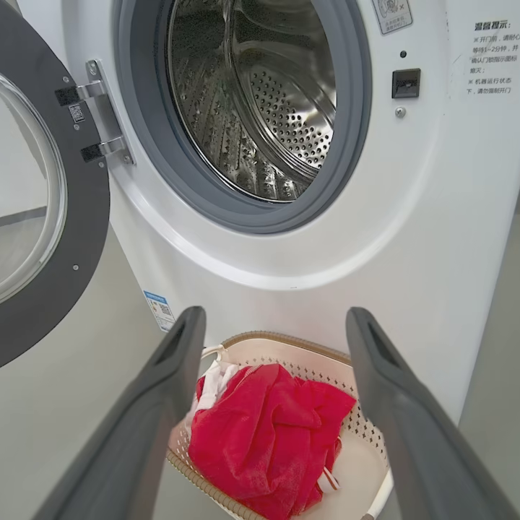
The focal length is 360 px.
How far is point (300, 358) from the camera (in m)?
0.550
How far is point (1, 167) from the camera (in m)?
0.451
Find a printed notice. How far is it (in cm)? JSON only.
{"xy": [497, 49], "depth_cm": 24.1}
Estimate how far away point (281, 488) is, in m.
0.411
